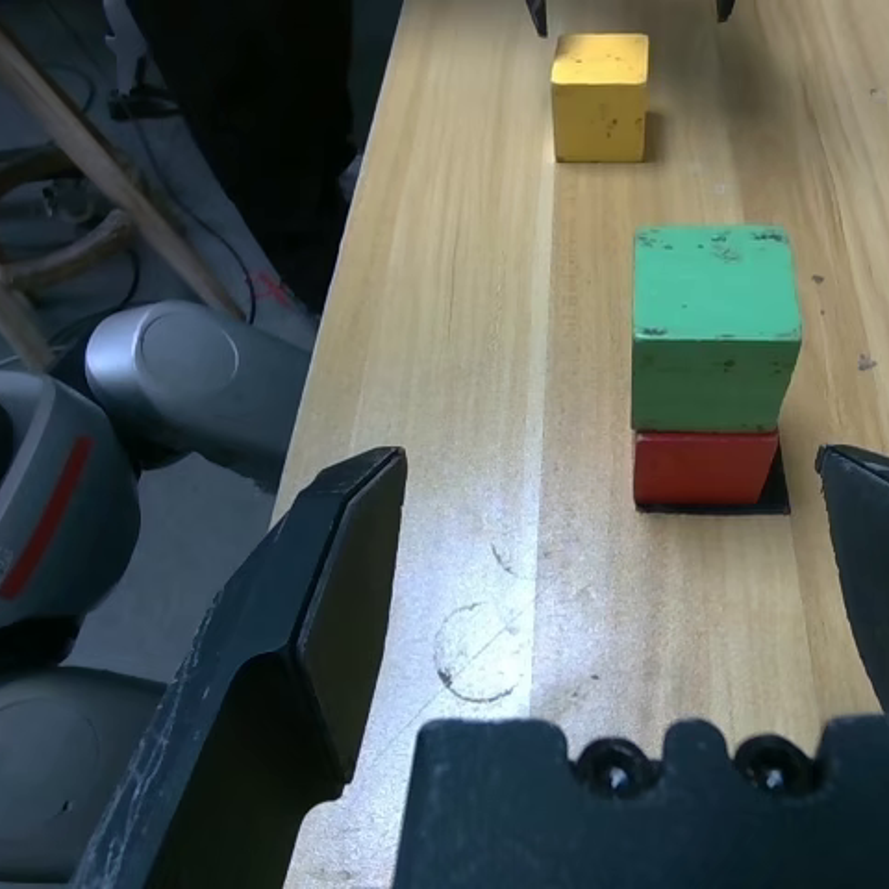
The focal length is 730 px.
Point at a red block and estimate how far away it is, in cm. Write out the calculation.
Position in the image: (680, 467)
Edge pixels: (634, 468), (769, 468)
Apparent size = 769 - 634 = 135 px
Physical size: about 3.9 cm
Distance from the camera = focal length * physical size / apparent size = 730 * 3.9 / 135 = 21.1 cm
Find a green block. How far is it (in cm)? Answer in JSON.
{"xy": [717, 319], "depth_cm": 17.4}
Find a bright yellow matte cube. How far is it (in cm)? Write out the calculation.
Position in the image: (602, 69)
Edge pixels: (552, 98), (647, 98)
Apparent size = 647 - 552 = 95 px
Physical size: about 3.9 cm
Distance from the camera = focal length * physical size / apparent size = 730 * 3.9 / 95 = 30.0 cm
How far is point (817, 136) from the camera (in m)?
0.325
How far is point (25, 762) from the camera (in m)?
0.326
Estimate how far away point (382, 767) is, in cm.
19.9
